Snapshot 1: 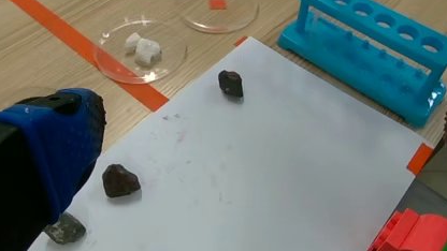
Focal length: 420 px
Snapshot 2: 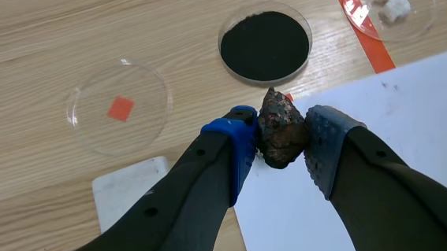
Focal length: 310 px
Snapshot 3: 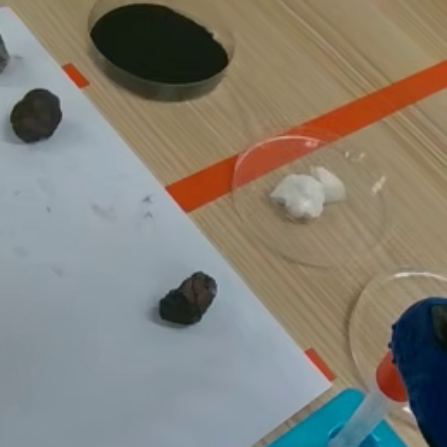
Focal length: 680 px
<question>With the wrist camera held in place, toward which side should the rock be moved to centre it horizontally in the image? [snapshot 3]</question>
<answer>right</answer>
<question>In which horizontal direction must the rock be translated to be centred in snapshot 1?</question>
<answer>right</answer>
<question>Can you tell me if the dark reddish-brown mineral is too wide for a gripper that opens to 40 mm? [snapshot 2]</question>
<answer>no</answer>
